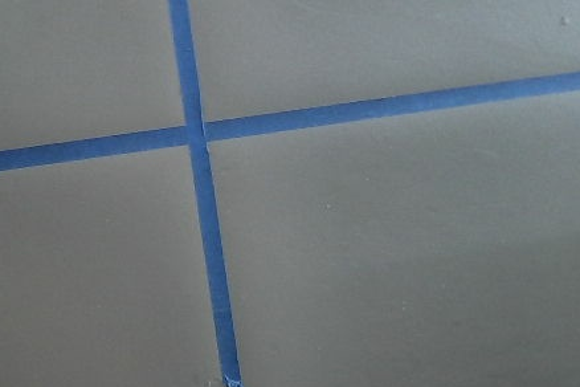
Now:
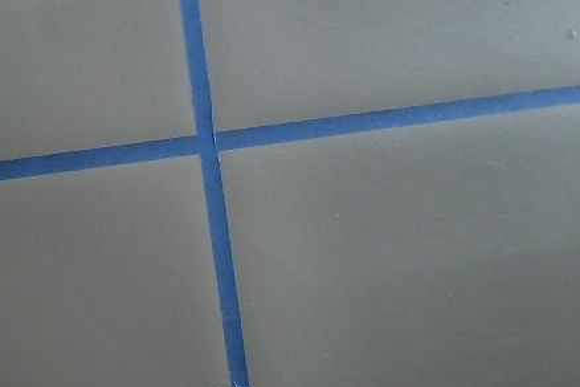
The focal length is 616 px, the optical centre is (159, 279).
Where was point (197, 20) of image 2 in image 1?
[185, 9]
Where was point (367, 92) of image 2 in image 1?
[358, 80]
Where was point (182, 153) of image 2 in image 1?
[170, 143]
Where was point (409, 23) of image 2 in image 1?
[400, 10]
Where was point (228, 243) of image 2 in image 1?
[218, 234]
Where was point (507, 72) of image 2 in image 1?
[499, 59]
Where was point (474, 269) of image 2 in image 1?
[467, 259]
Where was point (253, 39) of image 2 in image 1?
[242, 27]
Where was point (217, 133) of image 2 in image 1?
[206, 123]
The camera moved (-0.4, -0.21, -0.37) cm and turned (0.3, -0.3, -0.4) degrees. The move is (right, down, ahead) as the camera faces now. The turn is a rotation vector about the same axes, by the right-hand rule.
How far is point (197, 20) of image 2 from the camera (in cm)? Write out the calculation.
Match in image 1: (185, 9)
Lens distortion: small
Corrected for the turn = (185, 9) rotated by (-0.3, 0.3, 0.4) degrees = (190, 13)
Disparity in x = 190 - 197 = -7 px, too small to triangulate
Depth ≈ 32.4 cm
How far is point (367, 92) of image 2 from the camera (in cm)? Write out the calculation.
Match in image 1: (358, 80)
Lens distortion: small
Corrected for the turn = (358, 80) rotated by (-0.3, 0.3, 0.4) degrees = (363, 85)
Disparity in y = 85 - 92 = -7 px, too small to triangulate
Depth ≈ 33.0 cm
